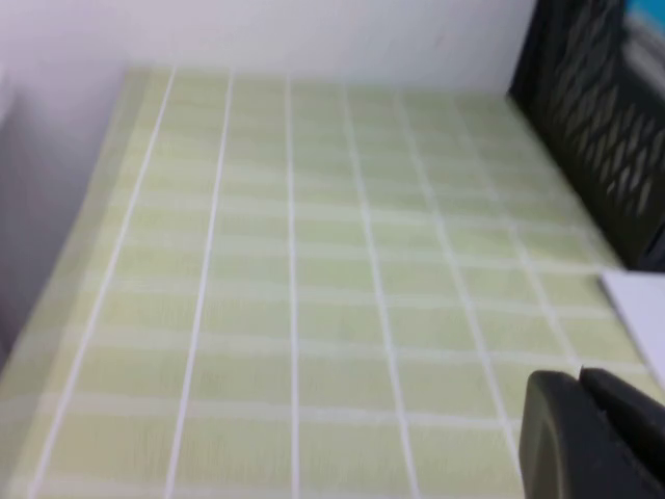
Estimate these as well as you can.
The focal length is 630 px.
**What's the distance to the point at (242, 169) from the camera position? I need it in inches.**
About 17.0 in

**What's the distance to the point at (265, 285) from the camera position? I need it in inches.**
About 13.5 in

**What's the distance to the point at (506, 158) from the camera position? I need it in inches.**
About 19.9 in

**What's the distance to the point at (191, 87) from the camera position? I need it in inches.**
About 20.5 in

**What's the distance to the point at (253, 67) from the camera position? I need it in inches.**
About 22.2 in

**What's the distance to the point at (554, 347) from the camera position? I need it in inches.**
About 13.4 in

